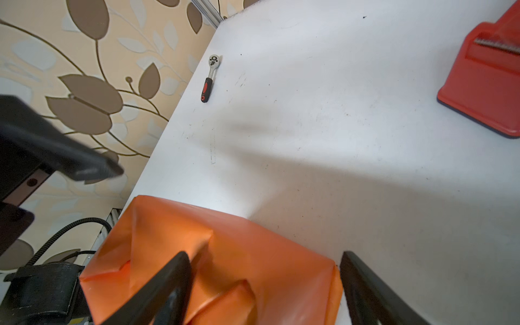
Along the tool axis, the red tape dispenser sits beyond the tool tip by 2.9 inches.
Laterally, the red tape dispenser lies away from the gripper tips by 6.1 inches to the right.
